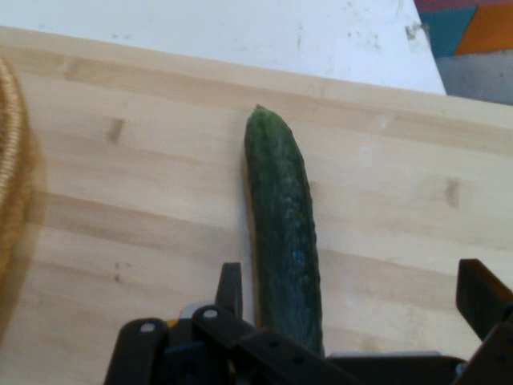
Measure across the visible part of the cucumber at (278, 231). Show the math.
Real size ≈ 3.7 cm
Edge pixels: (255, 233), (314, 228)
Size in pixels = √((314 − 255)² + (233 − 228)²) = 59 px
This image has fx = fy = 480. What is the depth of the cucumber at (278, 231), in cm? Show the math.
Depth = focal length × real size / size in pixels = 480 × 3.7 / 59 = 30.1 cm
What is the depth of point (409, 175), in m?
0.35
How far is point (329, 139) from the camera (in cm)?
36.2
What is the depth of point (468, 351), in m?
0.30
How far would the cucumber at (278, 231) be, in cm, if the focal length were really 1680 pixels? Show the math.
Depth = focal length × real size / size in pixels = 1680 × 3.7 / 59 = 105.4 cm
